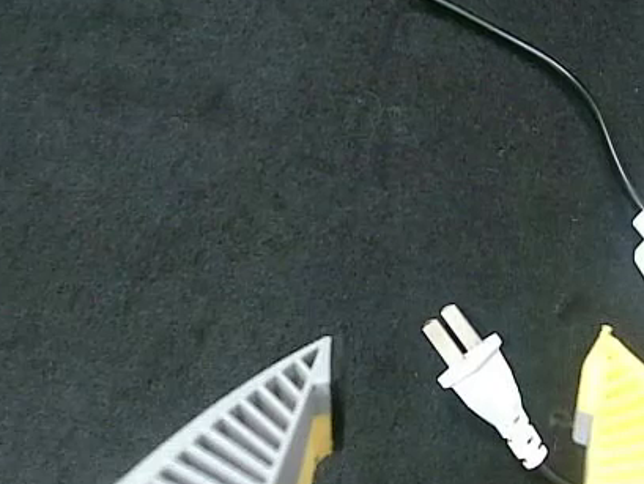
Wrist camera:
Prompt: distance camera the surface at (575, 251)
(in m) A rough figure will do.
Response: Approx. 0.24m.

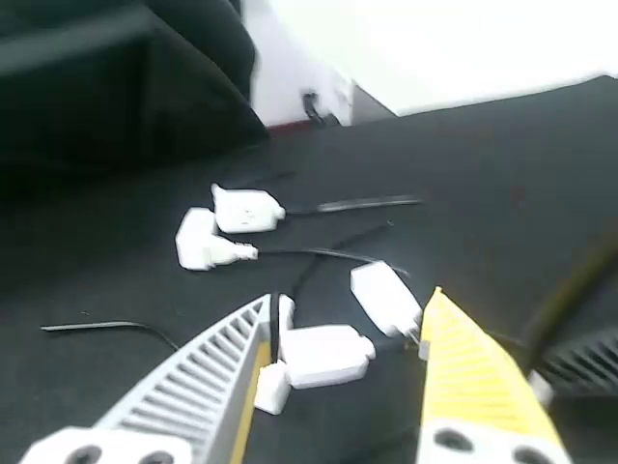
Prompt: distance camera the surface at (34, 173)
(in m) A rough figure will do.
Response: Approx. 0.42m.

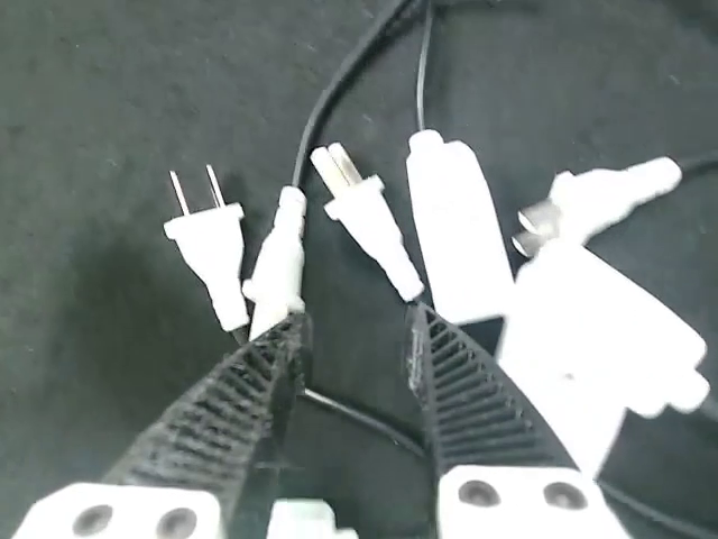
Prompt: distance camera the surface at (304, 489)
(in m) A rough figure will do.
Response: Approx. 0.17m.

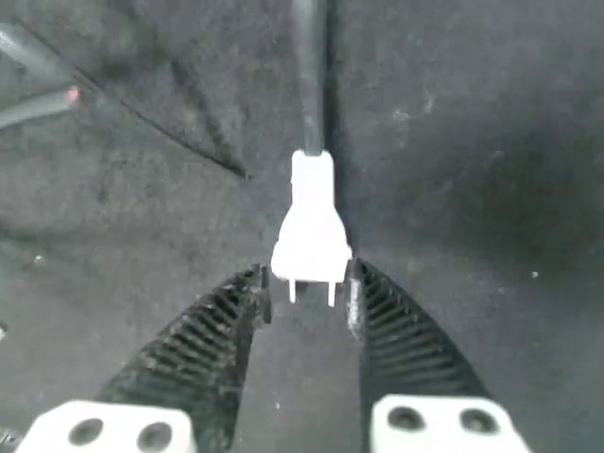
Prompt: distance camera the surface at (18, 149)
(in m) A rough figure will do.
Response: Approx. 0.13m.

